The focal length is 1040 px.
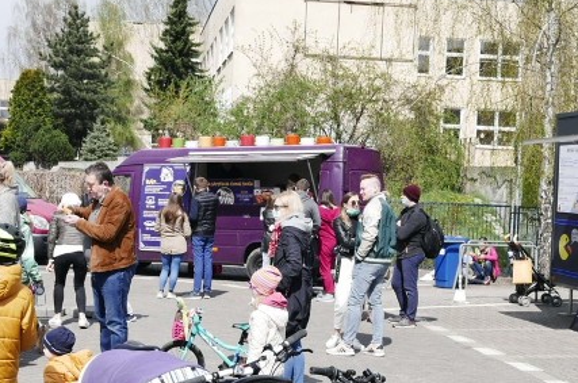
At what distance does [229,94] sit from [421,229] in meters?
29.1

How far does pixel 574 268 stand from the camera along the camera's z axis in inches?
617

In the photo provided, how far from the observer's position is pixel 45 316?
1398 centimetres

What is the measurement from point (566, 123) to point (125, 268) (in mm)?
9076

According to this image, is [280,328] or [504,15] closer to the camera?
[280,328]

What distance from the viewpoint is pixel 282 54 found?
1571 inches

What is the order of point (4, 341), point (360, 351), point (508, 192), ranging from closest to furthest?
1. point (4, 341)
2. point (360, 351)
3. point (508, 192)

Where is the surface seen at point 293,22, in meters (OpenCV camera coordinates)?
(0.16, -6.76, 42.12)

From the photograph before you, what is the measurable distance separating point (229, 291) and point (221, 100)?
76.7 feet

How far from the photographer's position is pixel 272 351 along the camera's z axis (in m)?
4.57

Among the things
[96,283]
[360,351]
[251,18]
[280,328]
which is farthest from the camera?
[251,18]

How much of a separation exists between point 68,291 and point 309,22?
2676 centimetres

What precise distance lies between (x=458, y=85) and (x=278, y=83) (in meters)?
6.79

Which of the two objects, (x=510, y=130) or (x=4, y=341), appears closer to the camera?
(x=4, y=341)

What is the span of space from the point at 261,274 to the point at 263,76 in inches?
1042

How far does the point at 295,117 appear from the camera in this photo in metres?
30.1

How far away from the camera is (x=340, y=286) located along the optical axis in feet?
39.2

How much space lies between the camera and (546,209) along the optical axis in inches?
842

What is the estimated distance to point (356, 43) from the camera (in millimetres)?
38626

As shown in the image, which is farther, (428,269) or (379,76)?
(379,76)

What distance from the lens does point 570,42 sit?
70.2ft

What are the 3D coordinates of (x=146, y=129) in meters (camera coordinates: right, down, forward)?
(-7.00, -3.06, 51.27)

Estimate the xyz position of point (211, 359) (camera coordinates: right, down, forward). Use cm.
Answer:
(-80, 173, 1063)
